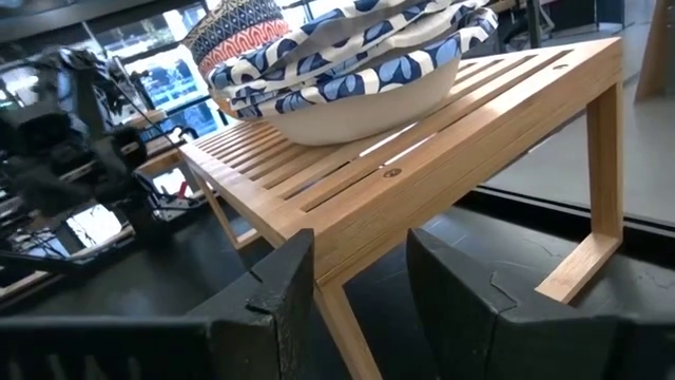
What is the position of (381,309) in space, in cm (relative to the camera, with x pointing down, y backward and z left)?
(11.2, -31.9, -4.1)

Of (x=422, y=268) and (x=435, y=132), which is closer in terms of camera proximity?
(x=422, y=268)

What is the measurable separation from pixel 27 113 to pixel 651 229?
642mm

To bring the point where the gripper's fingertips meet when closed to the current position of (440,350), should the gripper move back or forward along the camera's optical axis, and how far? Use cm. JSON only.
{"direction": "back", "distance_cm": 2.6}

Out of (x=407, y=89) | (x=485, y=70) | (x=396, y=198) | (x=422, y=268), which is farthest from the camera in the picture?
(x=485, y=70)

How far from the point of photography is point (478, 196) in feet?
1.520

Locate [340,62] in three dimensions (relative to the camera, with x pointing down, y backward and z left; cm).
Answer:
(-6.4, -17.4, -0.2)

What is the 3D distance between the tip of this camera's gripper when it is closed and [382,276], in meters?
0.269

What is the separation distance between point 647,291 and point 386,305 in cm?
20.1

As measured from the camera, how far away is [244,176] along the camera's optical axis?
22.6 cm

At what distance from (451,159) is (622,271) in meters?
0.231

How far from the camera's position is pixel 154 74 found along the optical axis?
10.754 ft

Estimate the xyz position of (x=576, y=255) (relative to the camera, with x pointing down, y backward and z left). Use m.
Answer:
(0.058, -0.295, -0.209)

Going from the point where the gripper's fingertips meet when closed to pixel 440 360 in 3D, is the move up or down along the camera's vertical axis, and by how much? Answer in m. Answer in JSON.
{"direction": "down", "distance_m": 0.024}

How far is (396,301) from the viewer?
32.4 cm

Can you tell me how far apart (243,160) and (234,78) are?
0.084 m

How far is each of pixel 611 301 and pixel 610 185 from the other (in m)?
0.094

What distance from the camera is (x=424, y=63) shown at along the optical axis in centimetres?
17.1

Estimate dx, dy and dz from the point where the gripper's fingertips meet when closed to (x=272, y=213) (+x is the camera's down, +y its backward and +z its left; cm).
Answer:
(-0.7, -5.1, 4.1)

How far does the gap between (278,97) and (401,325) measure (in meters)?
0.215

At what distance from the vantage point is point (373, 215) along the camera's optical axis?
0.478 feet

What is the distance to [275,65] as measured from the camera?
0.178 meters

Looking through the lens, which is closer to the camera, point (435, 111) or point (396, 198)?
point (396, 198)

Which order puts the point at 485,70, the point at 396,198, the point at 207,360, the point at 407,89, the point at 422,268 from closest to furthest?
the point at 207,360
the point at 422,268
the point at 396,198
the point at 407,89
the point at 485,70

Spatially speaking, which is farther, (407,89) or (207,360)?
(407,89)

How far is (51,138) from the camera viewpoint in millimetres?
396

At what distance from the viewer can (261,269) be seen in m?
0.075
